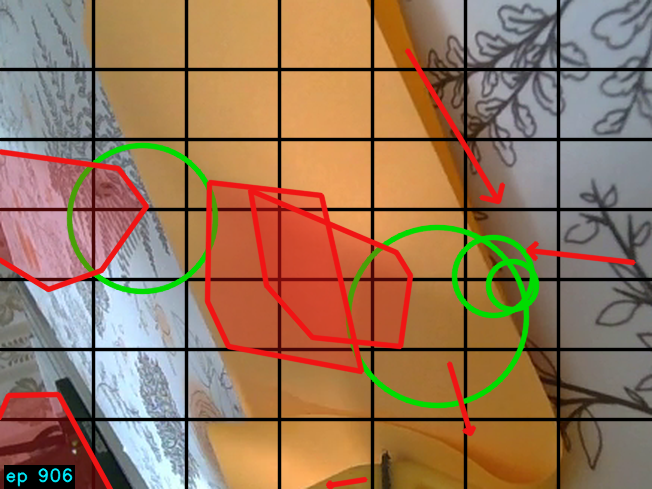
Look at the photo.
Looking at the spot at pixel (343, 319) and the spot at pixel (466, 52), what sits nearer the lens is the spot at pixel (466, 52).
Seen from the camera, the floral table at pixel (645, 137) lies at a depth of five centimetres.
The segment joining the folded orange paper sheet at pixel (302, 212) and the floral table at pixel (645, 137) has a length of five centimetres.
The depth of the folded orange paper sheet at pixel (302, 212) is nine centimetres.
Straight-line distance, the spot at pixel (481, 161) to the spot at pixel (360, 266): three centimetres.
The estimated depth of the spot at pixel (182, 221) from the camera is fourteen centimetres.
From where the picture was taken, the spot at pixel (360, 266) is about eight centimetres away.
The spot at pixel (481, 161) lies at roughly six centimetres from the camera.
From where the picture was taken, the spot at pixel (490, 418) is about seven centimetres away.
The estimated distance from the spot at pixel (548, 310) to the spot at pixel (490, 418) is two centimetres.
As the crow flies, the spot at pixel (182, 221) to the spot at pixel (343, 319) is six centimetres.
